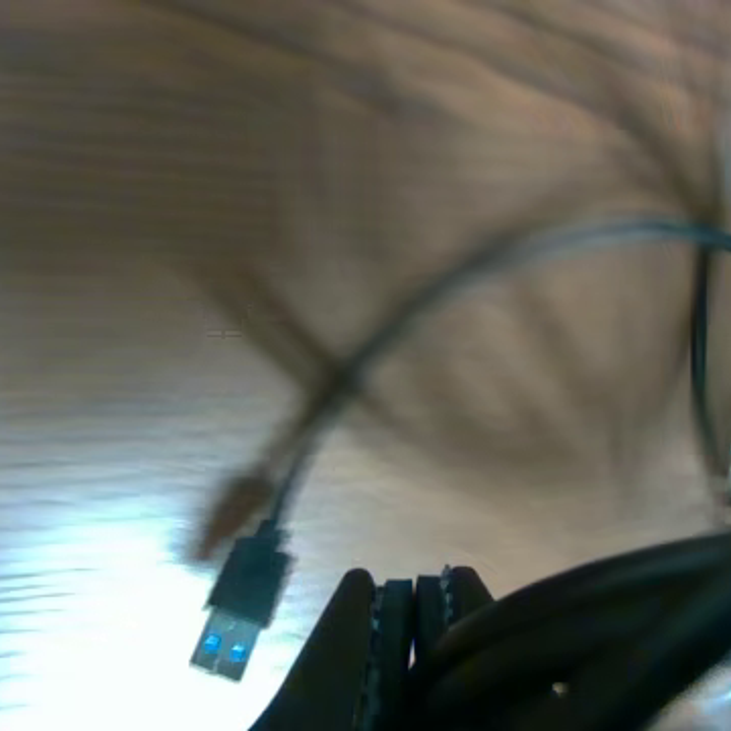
How long does the small plug at pixel (x=244, y=595) measure from end to end in m? -> 0.039
The small plug at pixel (x=244, y=595) — how wide is it in reality in m? -> 0.016
Tell me the distance from the viewpoint to the small plug at pixel (x=244, y=595). Answer in m. -> 0.168
